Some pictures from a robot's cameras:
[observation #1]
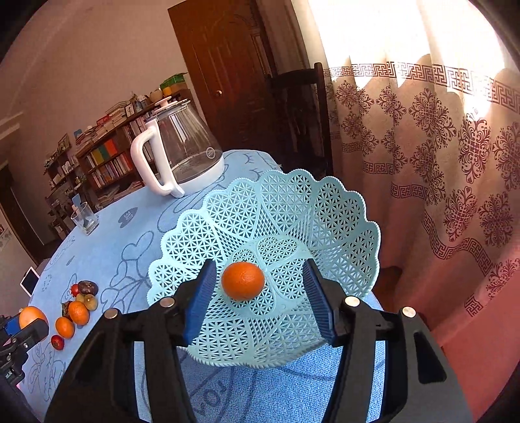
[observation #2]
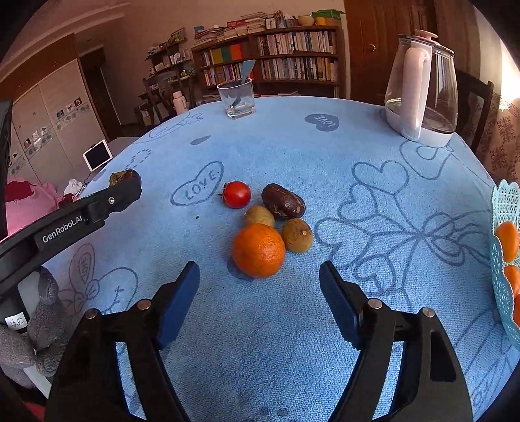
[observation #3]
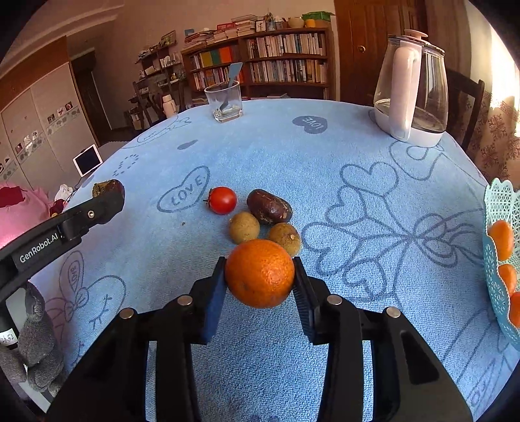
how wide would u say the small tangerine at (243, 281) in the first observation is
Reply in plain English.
The real width of the small tangerine at (243, 281) in the first observation is roughly 3.9 cm.
